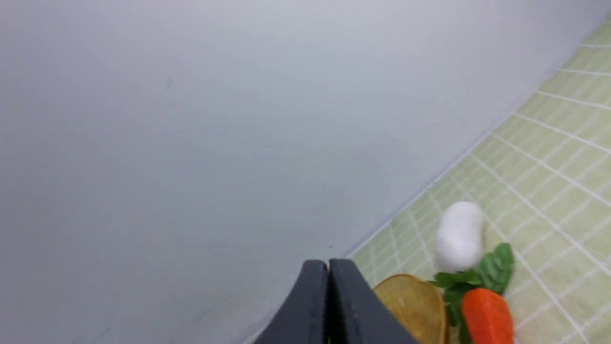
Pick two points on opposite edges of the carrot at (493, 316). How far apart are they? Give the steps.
Physical span ≈ 4.2 cm
Edges: (464, 316), (510, 316)
Span in pixels = 510 - 464 = 46 px
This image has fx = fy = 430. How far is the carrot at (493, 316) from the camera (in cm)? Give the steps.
Distance = focal length × physical span / span in pixels = 430 × 4.2 / 46 = 39.3 cm
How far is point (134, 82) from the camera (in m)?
0.61
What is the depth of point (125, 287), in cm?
75.3
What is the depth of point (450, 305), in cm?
47.3
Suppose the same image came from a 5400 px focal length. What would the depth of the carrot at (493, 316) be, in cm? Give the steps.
Distance = focal length × physical span / span in pixels = 5400 × 4.2 / 46 = 493.0 cm
